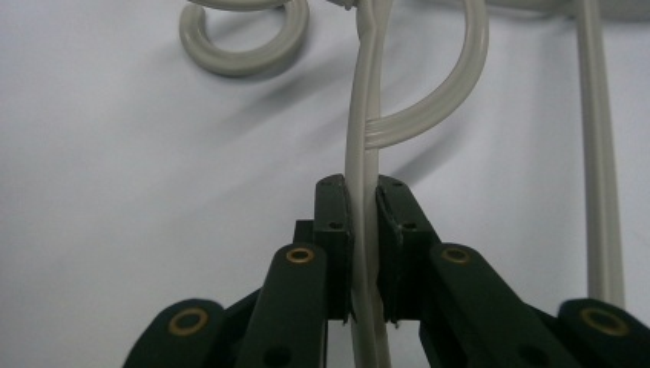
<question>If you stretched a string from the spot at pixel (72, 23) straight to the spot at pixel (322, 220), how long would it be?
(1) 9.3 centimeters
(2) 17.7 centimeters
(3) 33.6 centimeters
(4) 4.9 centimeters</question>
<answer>(2) 17.7 centimeters</answer>
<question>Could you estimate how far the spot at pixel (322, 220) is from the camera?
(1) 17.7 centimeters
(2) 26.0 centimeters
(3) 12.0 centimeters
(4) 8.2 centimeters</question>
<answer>(4) 8.2 centimeters</answer>
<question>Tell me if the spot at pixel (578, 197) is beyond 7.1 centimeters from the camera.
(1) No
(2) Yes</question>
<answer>(2) Yes</answer>
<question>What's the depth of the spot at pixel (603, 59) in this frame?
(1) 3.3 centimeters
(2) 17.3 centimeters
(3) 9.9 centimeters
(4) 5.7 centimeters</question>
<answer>(2) 17.3 centimeters</answer>
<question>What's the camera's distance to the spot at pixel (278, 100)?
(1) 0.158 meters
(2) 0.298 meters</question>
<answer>(1) 0.158 meters</answer>
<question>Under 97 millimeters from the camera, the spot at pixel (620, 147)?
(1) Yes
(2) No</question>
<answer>(2) No</answer>
